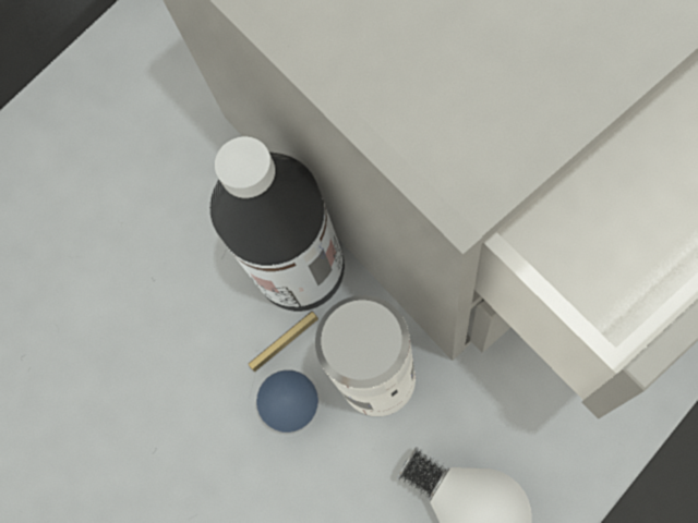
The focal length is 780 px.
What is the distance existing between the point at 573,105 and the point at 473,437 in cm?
27.1

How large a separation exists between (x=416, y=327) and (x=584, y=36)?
0.265 m

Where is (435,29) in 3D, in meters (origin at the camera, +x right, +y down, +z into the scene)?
(0.041, -0.109, 0.366)

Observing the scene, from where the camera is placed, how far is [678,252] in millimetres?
433

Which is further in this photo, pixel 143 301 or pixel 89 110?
pixel 89 110

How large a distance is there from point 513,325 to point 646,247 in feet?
0.288

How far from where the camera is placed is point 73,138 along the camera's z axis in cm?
64.7

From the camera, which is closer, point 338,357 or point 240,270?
point 338,357

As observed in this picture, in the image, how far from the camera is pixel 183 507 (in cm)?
54.4

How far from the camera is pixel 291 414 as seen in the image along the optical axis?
1.699ft

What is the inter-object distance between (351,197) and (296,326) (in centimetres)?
15.8

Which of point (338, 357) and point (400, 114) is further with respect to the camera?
point (338, 357)

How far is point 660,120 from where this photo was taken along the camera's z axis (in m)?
0.459

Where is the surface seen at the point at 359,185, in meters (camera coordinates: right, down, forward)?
(0.005, -0.039, 0.403)

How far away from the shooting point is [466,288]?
0.391 metres

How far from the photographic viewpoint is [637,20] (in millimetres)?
357

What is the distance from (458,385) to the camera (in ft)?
1.805
